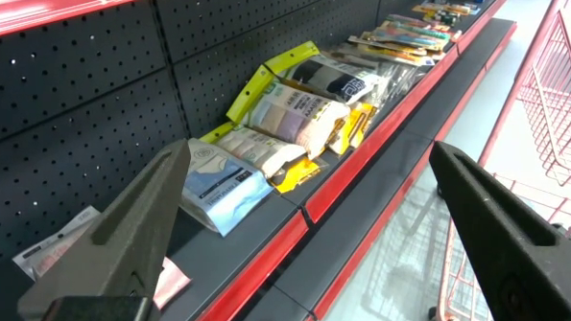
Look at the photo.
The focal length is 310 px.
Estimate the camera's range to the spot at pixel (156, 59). 561 millimeters
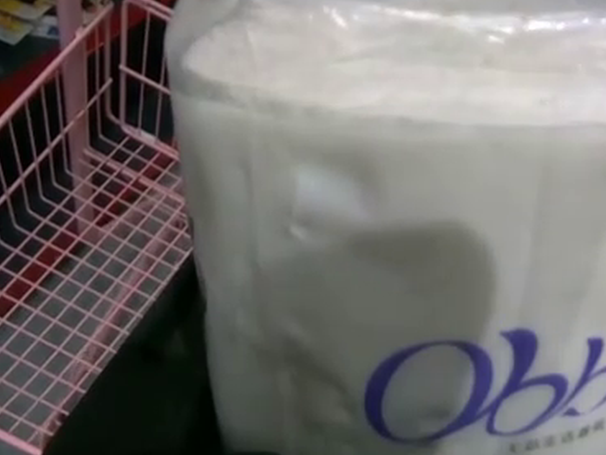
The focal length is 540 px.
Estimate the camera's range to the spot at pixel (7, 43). 929 millimeters
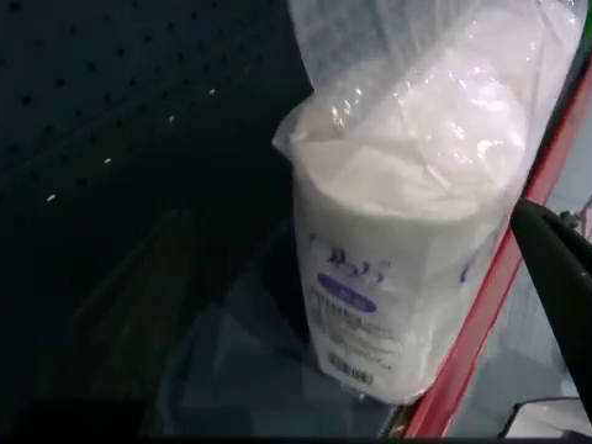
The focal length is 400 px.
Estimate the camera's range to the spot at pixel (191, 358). 252 millimeters
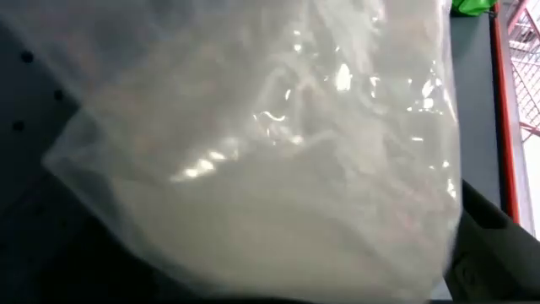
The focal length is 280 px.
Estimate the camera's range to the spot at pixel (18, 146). 156 millimeters
